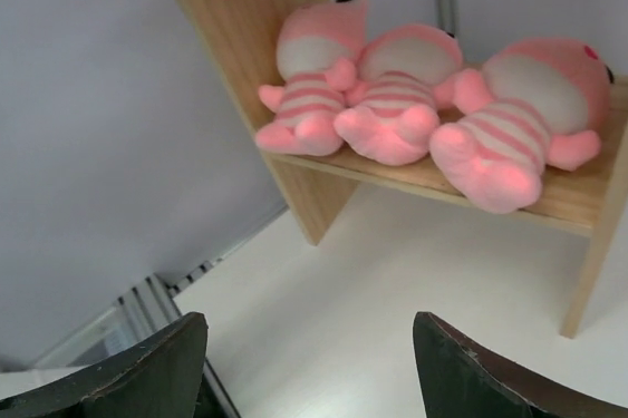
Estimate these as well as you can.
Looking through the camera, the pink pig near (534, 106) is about 367 mm away.
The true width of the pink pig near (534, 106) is 114 mm.
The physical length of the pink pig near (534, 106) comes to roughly 163 mm.
